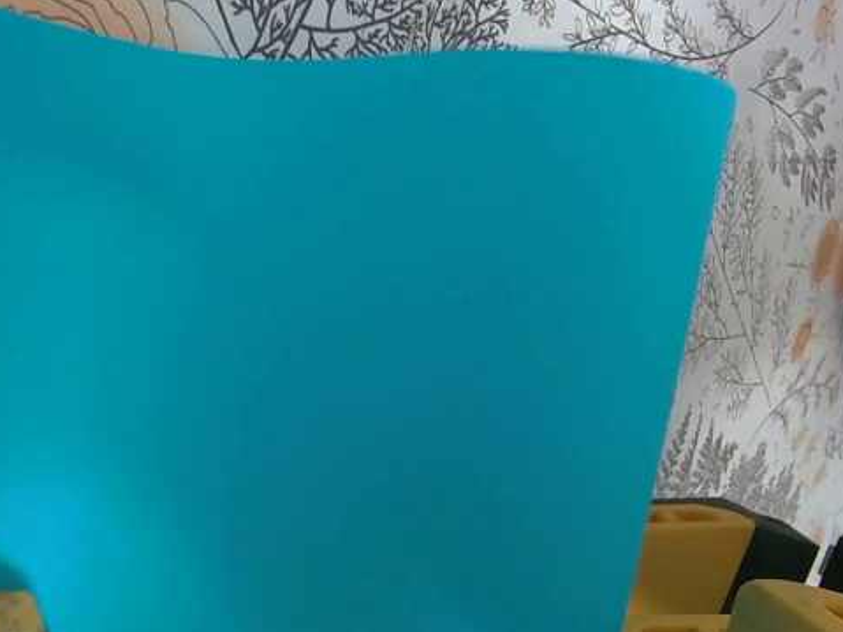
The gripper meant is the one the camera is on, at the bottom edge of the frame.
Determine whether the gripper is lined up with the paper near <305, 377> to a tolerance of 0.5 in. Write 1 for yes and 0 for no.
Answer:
0
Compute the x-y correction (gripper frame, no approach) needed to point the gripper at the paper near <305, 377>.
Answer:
Move the gripper 11 mm to the left and 25 mm up.
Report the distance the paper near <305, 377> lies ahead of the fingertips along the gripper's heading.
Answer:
About 22 mm, forward only.
